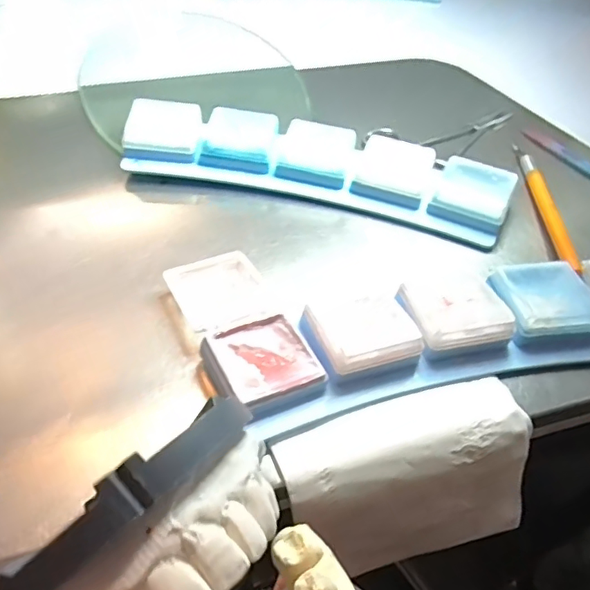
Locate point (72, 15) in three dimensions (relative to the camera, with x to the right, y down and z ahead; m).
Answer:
(-0.200, -0.247, 0.503)

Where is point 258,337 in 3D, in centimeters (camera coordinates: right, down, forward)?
(-1.6, 1.9, 23.2)

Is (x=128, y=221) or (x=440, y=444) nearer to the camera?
(x=440, y=444)

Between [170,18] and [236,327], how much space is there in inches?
15.23

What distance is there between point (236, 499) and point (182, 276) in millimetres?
171

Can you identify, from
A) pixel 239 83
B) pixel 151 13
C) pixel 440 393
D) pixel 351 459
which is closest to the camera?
pixel 351 459

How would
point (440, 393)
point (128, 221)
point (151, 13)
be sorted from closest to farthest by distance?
point (440, 393), point (128, 221), point (151, 13)

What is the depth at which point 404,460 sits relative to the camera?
213mm

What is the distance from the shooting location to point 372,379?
0.760ft

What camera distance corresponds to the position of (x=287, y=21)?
55.5 cm

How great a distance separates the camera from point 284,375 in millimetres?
216

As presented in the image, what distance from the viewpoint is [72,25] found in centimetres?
49.1

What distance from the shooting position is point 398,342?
23.0 cm

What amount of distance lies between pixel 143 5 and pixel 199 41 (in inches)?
3.45

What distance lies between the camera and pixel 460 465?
0.721 feet

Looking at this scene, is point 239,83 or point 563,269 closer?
point 563,269

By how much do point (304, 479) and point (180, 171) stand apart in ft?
0.668

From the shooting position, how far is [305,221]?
12.23 inches

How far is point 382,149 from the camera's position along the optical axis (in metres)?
0.338

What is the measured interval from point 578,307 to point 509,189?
0.090 meters

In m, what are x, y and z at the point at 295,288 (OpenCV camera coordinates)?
(0.000, -0.002, 0.264)

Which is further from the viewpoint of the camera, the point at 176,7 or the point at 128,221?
the point at 176,7

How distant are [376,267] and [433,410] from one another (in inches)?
3.19
